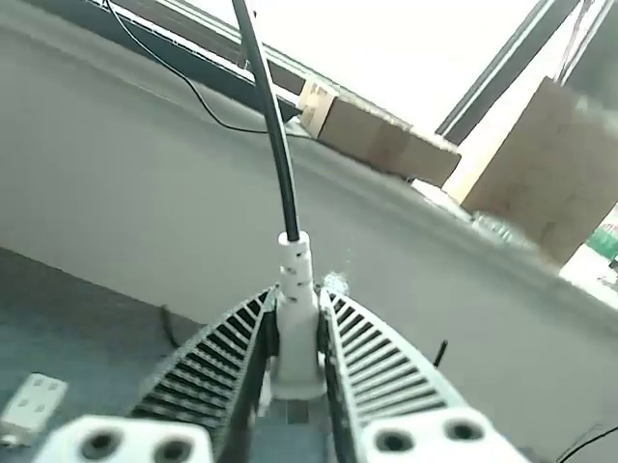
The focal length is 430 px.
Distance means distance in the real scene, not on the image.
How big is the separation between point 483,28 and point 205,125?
0.448 meters

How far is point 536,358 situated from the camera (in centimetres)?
61.9

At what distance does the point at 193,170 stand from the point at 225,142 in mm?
47

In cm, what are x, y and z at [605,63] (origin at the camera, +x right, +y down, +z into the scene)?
(33.2, -19.0, 48.6)

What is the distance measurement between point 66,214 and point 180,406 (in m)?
0.470

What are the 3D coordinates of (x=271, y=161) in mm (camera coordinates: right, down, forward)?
(-41, -79, 479)

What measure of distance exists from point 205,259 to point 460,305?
0.334 meters

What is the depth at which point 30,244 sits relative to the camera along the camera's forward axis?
493 mm

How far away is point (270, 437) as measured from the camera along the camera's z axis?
0.419 metres

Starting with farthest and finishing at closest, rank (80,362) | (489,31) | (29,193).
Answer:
(489,31) → (29,193) → (80,362)

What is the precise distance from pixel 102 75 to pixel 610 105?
0.551m

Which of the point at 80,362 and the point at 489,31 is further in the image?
the point at 489,31

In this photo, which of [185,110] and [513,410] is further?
[513,410]

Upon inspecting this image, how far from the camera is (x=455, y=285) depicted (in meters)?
0.565

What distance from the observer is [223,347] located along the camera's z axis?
10.4 centimetres

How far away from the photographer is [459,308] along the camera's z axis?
579mm

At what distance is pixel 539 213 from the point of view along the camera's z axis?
1.754ft

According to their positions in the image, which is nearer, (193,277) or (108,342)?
(108,342)

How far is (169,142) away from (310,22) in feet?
0.932

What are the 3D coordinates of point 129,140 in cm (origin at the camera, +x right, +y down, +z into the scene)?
(-18.7, -9.7, 45.7)

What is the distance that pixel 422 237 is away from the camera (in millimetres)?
534

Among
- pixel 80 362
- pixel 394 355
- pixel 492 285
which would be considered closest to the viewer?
pixel 394 355

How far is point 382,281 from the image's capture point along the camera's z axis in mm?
553
